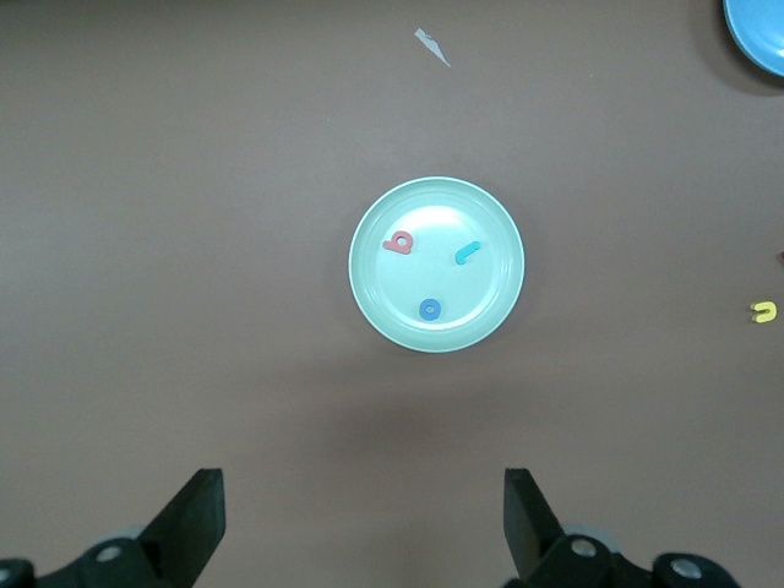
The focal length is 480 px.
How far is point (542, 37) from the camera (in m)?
0.53
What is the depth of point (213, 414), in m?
0.59
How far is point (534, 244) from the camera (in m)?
0.56
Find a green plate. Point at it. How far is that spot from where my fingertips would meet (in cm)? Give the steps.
Where the fingertips would meet: pixel (366, 478), depth ≈ 16.4 cm
Green plate: pixel (436, 256), depth ≈ 55.4 cm
Ahead = object depth − fingertip depth = 55.4 − 16.4 = 39.0 cm
Right of the fingertips ≈ 5.8 cm
Down from the fingertips ≈ -11.2 cm
Distance = √(ahead² + right² + down²) = √(39.0² + 5.8² + (-11.2)²) = 41.0 cm
